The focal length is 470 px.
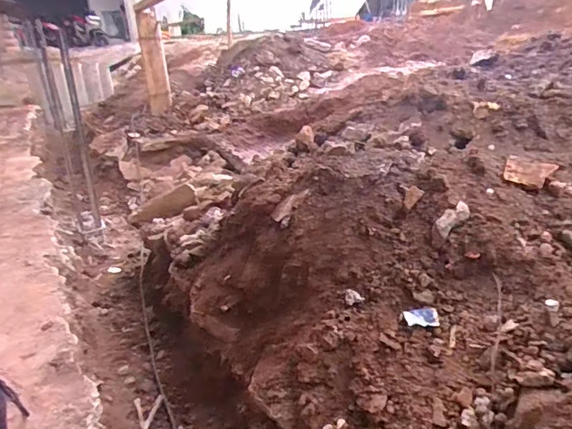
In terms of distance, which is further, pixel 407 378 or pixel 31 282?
pixel 31 282

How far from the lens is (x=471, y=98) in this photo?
1.06 metres

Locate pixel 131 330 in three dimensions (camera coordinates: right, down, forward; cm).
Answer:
(-53.1, 40.0, 160.3)

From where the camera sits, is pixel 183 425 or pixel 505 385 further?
pixel 183 425

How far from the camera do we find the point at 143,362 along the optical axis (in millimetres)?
1447

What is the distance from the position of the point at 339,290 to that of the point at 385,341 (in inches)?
5.13

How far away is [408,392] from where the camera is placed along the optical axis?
2.530 feet

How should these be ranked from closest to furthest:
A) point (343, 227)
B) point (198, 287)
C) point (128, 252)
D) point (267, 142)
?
point (343, 227) < point (198, 287) < point (128, 252) < point (267, 142)

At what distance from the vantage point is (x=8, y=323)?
1.21m

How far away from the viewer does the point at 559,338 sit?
727 mm

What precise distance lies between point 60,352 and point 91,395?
179 millimetres

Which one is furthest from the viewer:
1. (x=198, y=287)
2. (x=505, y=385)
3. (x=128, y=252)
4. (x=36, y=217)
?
(x=128, y=252)

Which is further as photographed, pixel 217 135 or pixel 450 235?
pixel 217 135

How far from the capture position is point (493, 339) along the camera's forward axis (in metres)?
0.78

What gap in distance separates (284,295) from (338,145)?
0.37 metres

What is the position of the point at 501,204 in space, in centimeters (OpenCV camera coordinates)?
(41.2, -1.9, 89.3)

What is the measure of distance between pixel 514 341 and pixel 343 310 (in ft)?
0.96

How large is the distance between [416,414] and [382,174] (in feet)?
1.54

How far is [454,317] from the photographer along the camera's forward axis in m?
0.83

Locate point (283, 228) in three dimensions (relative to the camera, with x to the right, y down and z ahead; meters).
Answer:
(-0.006, 0.032, 1.046)

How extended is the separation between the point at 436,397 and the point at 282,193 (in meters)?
0.56

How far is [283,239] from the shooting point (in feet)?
3.36

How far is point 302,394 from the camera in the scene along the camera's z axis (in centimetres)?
85.0
